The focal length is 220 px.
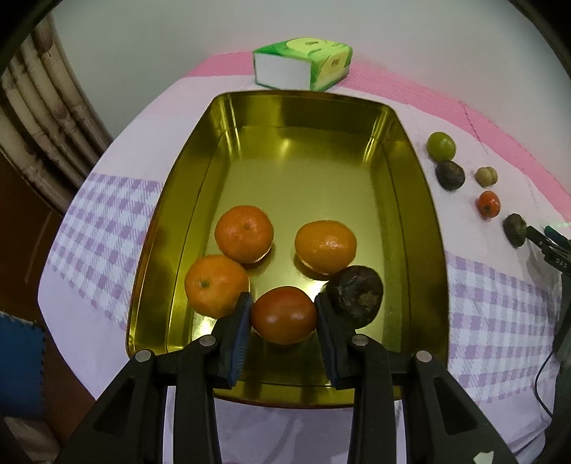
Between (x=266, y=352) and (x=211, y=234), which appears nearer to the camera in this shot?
(x=266, y=352)

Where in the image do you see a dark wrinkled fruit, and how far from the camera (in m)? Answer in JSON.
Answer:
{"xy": [357, 294], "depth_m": 0.119}

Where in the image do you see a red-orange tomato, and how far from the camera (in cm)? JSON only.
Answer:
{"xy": [283, 315], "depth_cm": 10.0}

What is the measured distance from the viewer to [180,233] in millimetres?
150

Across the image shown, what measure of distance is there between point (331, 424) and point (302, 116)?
0.875 feet

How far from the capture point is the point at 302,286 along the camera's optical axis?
148 mm

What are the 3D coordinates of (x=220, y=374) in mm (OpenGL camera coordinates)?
(-22, -45, -64)

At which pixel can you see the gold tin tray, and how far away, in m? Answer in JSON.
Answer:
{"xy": [306, 157], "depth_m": 0.195}

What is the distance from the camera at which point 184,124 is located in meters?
0.229

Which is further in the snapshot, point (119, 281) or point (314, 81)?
point (314, 81)

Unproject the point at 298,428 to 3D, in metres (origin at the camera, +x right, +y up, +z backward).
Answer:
(0.010, -0.124, -0.108)

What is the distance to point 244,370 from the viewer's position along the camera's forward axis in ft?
0.409

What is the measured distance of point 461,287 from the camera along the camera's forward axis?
14.3cm

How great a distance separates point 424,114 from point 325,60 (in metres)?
0.172

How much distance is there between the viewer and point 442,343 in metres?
0.089

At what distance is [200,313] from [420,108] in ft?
1.294

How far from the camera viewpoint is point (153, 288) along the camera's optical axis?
0.118 metres

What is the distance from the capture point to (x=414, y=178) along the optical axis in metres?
0.141

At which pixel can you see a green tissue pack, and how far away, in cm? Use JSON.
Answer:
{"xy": [303, 62], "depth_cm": 19.9}

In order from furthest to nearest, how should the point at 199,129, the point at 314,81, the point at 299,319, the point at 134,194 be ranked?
the point at 314,81 > the point at 134,194 > the point at 199,129 > the point at 299,319
